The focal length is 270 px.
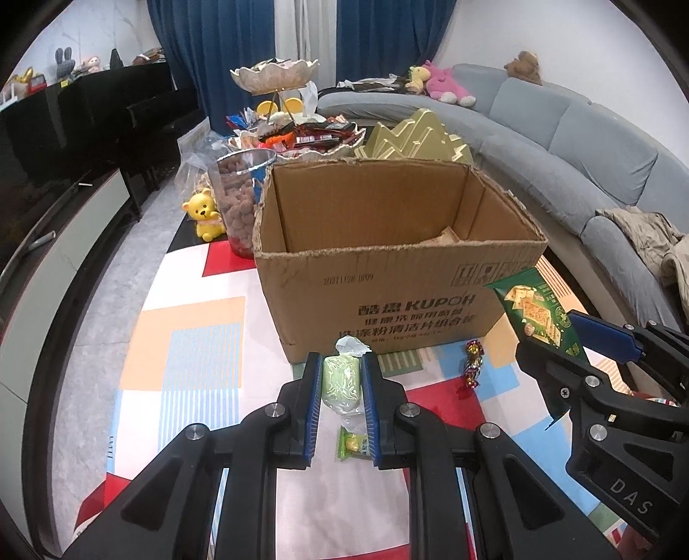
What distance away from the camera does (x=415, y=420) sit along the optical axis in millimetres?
73

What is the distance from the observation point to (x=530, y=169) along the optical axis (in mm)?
787

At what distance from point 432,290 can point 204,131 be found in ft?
1.873

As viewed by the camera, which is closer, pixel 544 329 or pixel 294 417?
pixel 294 417

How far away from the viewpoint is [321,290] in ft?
0.588

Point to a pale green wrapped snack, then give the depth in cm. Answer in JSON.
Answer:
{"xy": [340, 381], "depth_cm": 11.1}

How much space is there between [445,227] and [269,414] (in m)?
0.326

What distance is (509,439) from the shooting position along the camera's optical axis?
0.059 metres

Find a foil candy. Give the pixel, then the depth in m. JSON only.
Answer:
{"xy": [472, 364], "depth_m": 0.244}

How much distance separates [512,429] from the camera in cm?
20.7

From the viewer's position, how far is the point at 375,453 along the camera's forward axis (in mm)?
70

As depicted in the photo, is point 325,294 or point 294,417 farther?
point 325,294

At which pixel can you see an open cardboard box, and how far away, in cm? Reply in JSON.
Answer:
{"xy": [387, 275], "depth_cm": 17.5}

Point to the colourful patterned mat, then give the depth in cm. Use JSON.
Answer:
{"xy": [189, 344], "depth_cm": 28.1}

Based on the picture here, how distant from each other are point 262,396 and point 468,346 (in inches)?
8.91

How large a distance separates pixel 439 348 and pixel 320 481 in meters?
0.187

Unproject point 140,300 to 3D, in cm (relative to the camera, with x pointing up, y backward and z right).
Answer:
(-3.0, -86.6, -83.1)

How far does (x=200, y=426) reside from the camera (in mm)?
67

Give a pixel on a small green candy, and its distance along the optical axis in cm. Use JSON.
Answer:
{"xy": [353, 443], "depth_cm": 20.1}

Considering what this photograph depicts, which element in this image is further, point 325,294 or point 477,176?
point 477,176

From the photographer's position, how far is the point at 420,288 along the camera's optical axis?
19.0 cm

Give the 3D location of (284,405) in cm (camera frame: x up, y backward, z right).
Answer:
(-3.7, -8.1, -1.9)
